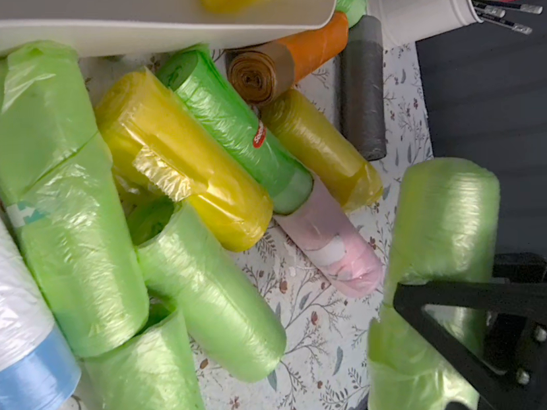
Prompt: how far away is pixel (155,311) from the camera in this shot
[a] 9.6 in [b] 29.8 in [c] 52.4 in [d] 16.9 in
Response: a

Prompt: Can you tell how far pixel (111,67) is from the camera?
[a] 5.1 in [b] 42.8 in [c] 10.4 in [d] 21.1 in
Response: c

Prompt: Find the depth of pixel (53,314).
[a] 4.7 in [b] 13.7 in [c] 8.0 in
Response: c

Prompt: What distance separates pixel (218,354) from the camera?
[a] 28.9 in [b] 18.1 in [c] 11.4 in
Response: c

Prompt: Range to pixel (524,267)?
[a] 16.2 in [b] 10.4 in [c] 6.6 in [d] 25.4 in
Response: b

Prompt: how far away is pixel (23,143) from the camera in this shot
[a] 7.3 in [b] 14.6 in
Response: a

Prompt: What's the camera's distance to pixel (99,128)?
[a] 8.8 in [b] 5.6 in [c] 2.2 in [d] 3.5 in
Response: a

